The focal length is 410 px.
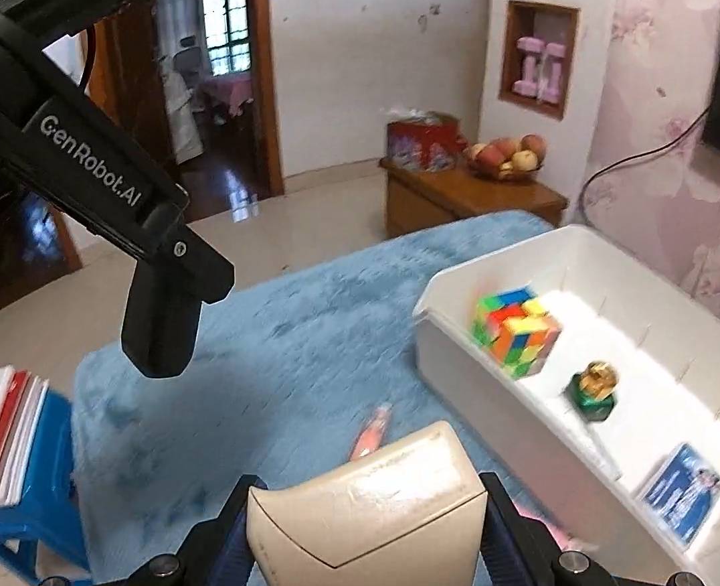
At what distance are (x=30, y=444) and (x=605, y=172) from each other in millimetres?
1614

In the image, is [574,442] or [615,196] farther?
[615,196]

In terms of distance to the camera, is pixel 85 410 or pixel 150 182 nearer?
pixel 150 182

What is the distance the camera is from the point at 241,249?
6.009 ft

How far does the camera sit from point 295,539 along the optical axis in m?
0.085

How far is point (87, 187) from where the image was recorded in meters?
0.073

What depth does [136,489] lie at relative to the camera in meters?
0.264

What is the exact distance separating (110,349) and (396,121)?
1.064m

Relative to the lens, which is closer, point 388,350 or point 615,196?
point 388,350

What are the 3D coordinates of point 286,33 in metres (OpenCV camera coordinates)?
(-0.378, -1.382, 1.833)

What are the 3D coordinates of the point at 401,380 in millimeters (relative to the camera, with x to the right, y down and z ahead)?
(36, 75, 351)

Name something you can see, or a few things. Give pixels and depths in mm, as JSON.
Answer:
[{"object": "cream case", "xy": [365, 532], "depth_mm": 86}]

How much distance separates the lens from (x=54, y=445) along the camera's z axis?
0.547 metres

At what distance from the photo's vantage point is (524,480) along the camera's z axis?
260 millimetres

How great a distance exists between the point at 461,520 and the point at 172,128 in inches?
127.39

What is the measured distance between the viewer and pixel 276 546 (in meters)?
0.084

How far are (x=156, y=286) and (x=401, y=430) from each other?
223 millimetres

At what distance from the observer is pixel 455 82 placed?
2420 millimetres
